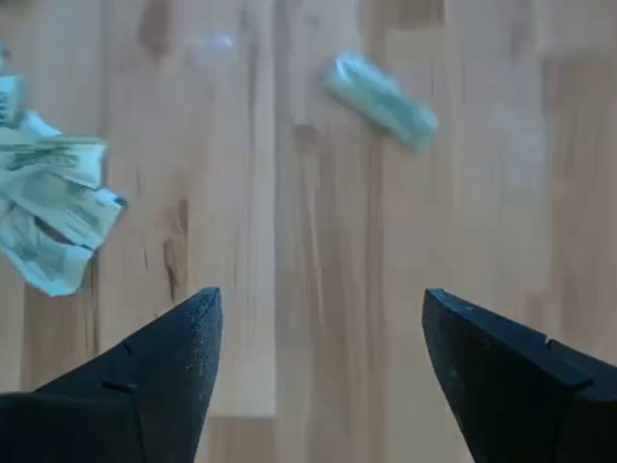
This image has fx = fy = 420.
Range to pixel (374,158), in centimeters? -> approx. 20.8 cm
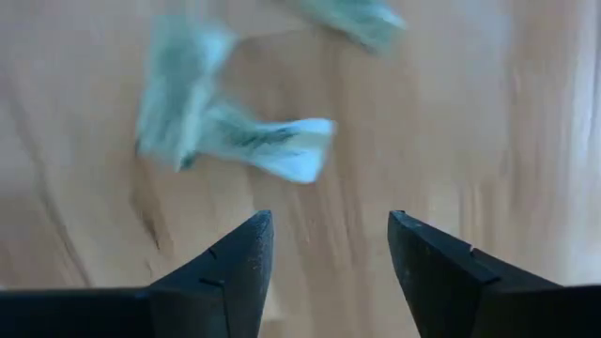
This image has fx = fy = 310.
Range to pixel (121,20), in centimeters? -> approx. 12.7 cm
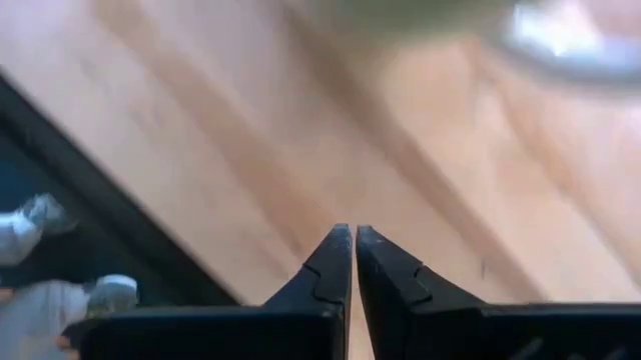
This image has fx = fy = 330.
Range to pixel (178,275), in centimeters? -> approx. 12.7 cm
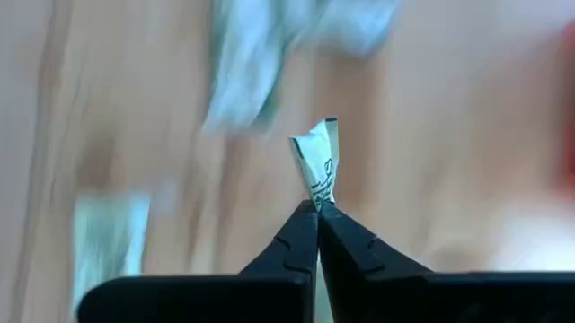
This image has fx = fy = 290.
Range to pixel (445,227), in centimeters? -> approx. 17.9 cm
